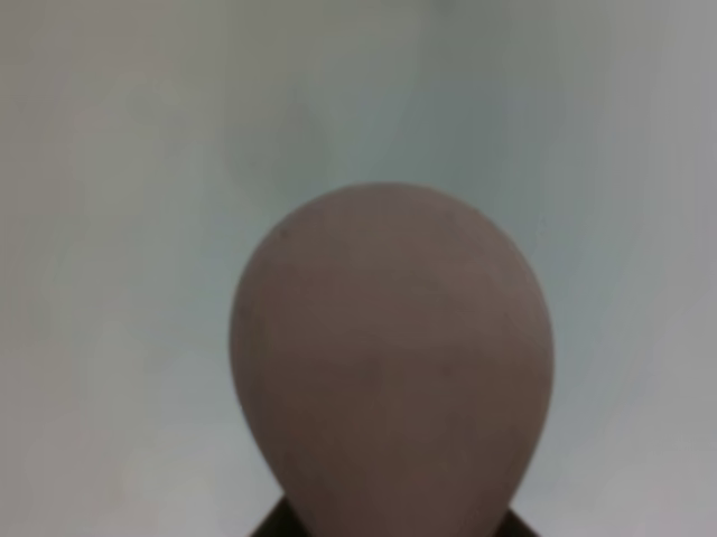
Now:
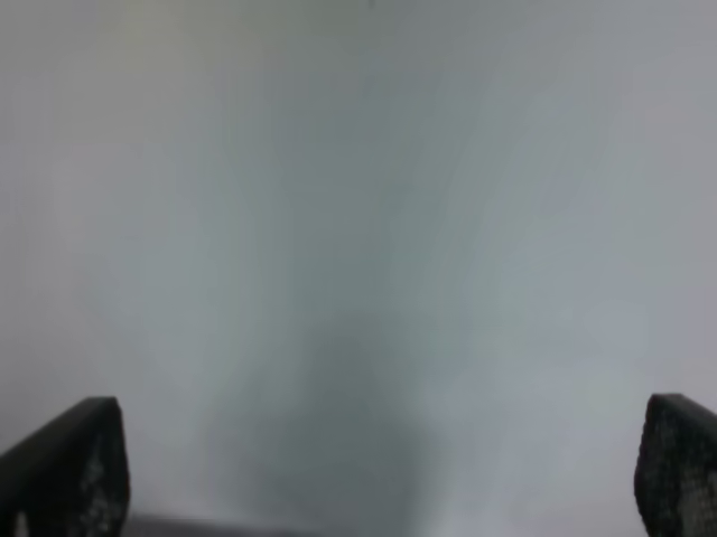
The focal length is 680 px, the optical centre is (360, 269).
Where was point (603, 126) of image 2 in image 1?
out of view
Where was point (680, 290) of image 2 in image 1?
out of view
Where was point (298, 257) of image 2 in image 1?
out of view
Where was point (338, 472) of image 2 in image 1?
out of view
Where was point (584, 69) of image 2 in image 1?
out of view
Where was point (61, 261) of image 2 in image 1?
out of view
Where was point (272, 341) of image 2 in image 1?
out of view
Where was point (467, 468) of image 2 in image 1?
out of view
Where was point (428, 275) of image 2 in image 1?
out of view
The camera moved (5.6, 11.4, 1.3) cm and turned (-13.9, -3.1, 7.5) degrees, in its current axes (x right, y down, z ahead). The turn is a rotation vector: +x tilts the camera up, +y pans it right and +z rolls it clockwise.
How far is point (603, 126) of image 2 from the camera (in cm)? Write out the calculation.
Match in image 1: out of view, so can't triangulate
Depth ~ 26.6 cm
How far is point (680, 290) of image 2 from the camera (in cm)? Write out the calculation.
Match in image 1: out of view, so can't triangulate
Depth ~ 28.1 cm
